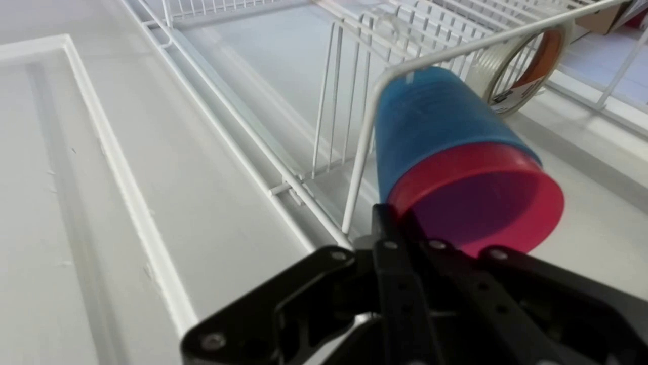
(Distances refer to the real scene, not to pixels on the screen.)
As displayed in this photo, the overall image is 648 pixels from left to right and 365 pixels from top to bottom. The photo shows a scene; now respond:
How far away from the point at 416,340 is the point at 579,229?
0.242 meters

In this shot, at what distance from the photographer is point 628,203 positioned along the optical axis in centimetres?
27.7

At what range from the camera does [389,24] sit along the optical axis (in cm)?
17.7

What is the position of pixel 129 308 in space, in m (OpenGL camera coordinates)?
(-0.111, -0.070, -0.210)

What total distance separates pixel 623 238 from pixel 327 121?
23.6 centimetres

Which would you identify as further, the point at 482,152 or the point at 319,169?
the point at 319,169

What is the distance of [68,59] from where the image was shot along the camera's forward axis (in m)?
0.391

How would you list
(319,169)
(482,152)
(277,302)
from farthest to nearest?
(319,169) > (482,152) > (277,302)

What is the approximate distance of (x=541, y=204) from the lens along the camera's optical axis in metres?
0.164

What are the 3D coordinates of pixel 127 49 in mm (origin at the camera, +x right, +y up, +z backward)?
(-216, 147, -404)

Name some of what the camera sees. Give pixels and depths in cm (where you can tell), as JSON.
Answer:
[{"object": "pink cup", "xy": [481, 194]}, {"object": "blue cup", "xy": [430, 119], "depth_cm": 17.0}]

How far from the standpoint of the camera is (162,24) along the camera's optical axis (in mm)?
427

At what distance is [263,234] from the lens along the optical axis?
24.5 cm

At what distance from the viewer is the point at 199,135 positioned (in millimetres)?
311

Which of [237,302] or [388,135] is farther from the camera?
[388,135]

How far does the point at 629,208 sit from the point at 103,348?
35.6 cm

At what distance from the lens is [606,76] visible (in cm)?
90.0

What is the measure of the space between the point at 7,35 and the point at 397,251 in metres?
0.510
